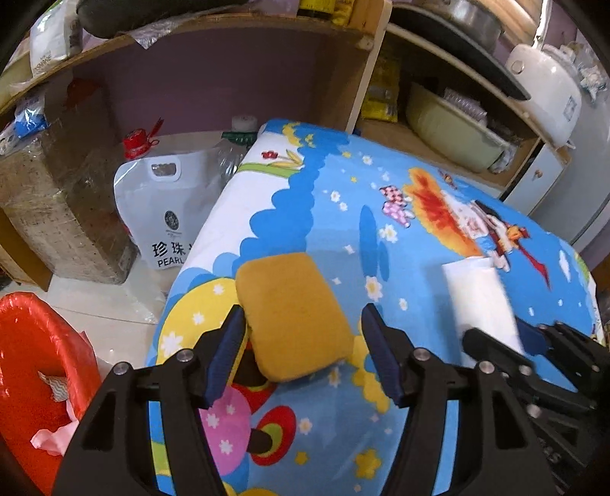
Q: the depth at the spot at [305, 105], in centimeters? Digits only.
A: 56.2
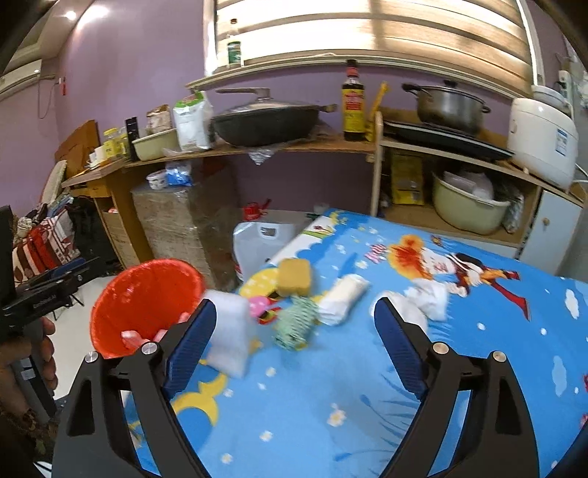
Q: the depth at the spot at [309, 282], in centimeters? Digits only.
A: 32.3
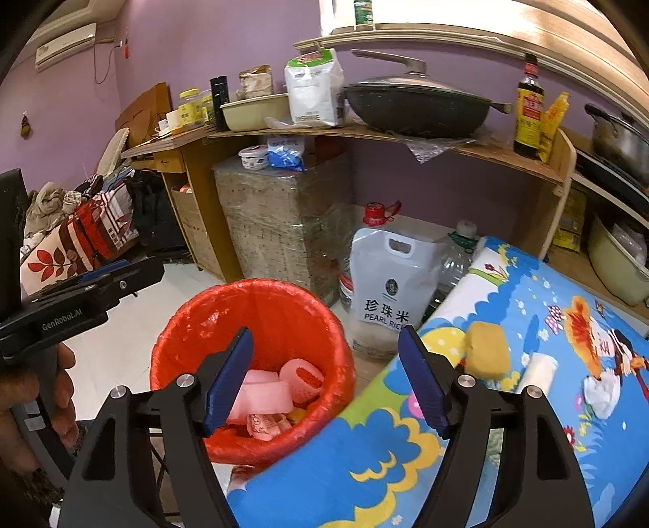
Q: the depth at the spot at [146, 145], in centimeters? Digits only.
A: 74.7
